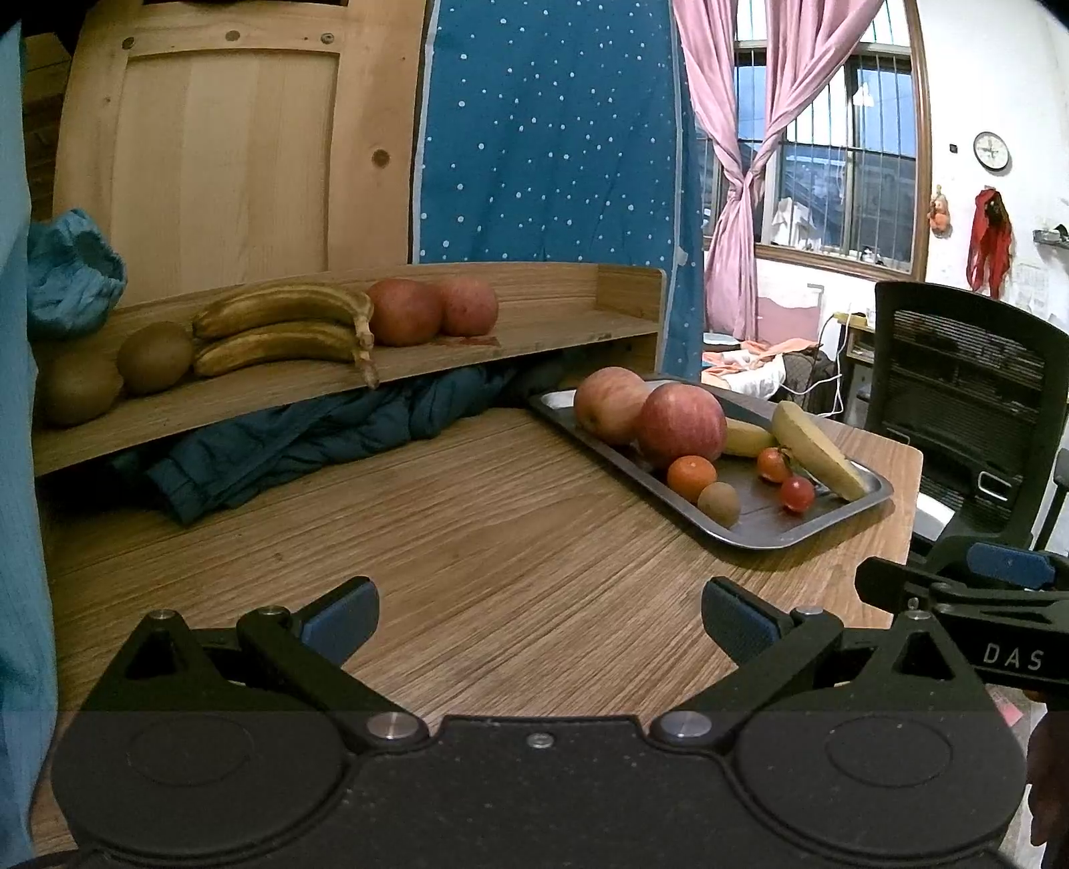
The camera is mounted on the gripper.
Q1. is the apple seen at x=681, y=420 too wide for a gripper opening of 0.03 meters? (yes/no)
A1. Yes.

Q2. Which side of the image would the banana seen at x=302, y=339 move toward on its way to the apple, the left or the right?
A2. right

